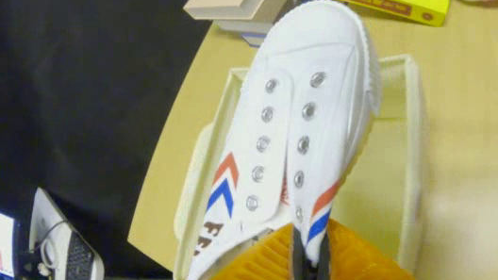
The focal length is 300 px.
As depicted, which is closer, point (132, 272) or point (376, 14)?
point (376, 14)

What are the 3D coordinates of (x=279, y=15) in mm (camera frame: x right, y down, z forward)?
(43, -228, 451)

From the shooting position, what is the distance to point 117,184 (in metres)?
0.96

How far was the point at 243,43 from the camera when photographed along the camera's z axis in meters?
0.58

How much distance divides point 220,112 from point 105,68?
0.70 m

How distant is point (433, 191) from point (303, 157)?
26.4 centimetres

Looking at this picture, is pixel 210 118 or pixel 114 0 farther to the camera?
pixel 114 0

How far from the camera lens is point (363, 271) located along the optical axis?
0.10m

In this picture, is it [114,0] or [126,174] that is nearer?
[114,0]

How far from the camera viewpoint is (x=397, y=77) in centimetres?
23.4

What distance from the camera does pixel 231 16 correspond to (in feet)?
1.57

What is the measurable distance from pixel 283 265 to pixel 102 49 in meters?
0.91

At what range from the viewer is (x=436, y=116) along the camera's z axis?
0.33 m

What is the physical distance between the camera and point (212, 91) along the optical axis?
0.58 meters

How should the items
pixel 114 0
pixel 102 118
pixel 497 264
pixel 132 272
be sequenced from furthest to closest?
1. pixel 132 272
2. pixel 102 118
3. pixel 114 0
4. pixel 497 264

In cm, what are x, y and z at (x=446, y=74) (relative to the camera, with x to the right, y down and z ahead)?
(26.4, -9.5, 33.8)

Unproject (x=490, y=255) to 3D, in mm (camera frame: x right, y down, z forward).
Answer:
(252, 172, 239)

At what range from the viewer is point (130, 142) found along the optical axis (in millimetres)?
960

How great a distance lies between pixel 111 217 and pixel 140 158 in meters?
0.28

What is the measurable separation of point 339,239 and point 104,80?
905mm

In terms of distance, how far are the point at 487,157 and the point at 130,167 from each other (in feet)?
3.23

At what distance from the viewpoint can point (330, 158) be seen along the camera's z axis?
124mm

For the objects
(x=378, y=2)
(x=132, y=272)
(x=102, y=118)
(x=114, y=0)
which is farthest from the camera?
(x=132, y=272)
